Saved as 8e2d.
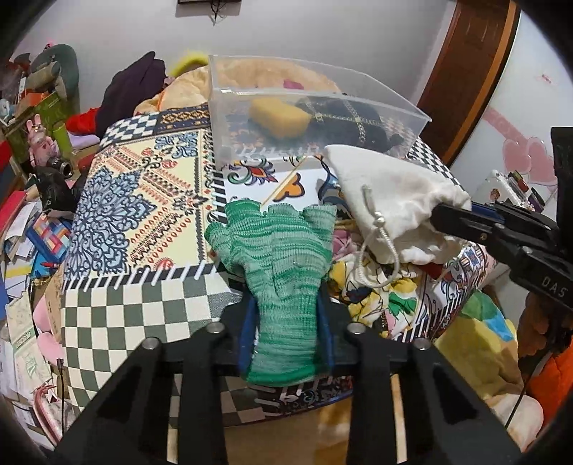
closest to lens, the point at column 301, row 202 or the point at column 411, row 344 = the point at column 411, row 344
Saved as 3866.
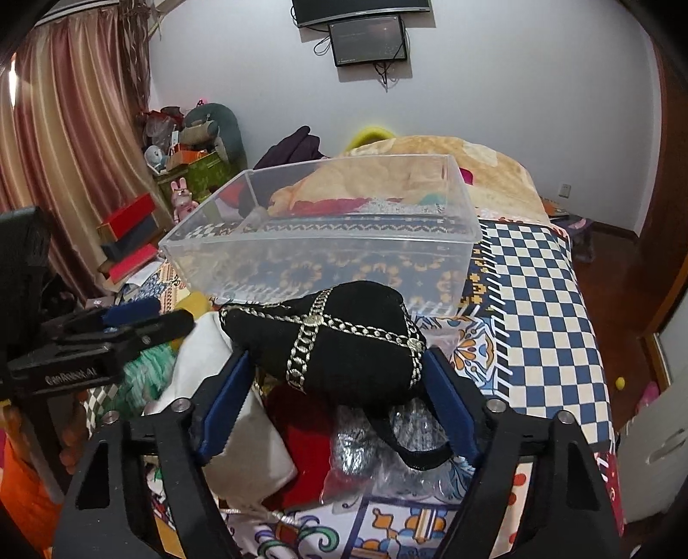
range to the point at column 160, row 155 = 56.7 inches
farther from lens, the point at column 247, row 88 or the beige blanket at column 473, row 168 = the point at column 247, row 88
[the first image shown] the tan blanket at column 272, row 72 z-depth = 9.9 inches
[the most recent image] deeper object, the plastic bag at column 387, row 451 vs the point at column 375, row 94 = the point at column 375, row 94
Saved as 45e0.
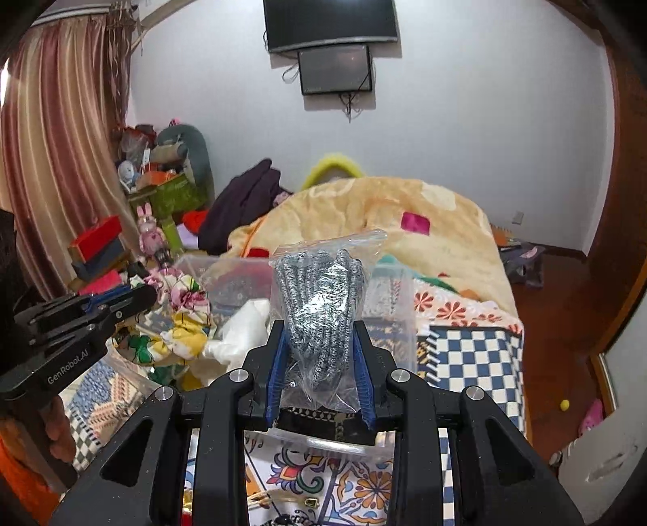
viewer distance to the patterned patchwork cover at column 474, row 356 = 8.0 inches
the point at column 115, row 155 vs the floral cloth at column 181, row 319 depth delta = 45.9 inches
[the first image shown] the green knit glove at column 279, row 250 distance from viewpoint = 4.5 inches
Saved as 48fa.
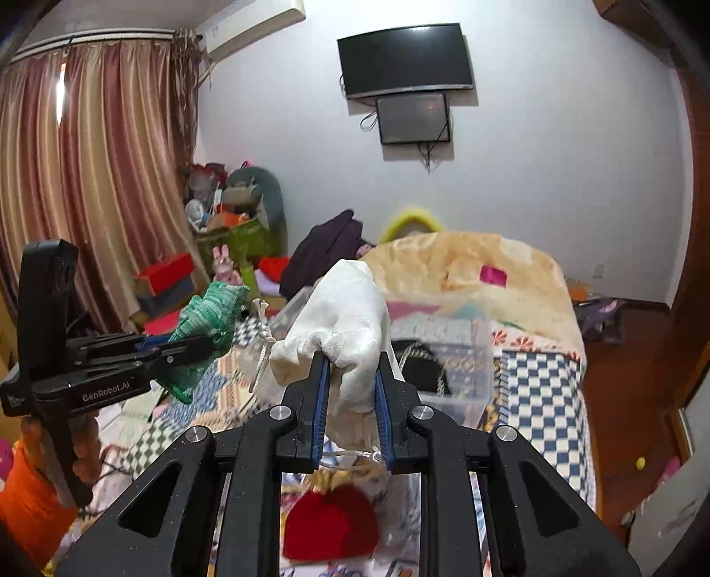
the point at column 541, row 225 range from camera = 50.3 inches
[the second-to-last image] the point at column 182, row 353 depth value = 6.1 inches
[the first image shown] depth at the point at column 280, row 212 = 5.1 inches
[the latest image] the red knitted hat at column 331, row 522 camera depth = 6.4 inches
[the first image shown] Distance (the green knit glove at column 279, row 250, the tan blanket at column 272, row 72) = 10.8 inches
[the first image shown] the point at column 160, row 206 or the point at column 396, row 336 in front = the point at column 396, row 336
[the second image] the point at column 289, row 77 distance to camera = 48.5 inches
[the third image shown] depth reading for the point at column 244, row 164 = 61.5 inches
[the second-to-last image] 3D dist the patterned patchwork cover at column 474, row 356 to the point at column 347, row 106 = 56.0 inches
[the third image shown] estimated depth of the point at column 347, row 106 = 47.4 inches
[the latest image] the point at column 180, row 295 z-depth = 43.3 inches
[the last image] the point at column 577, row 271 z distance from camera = 50.4 inches
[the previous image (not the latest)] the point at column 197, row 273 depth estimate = 11.2 inches
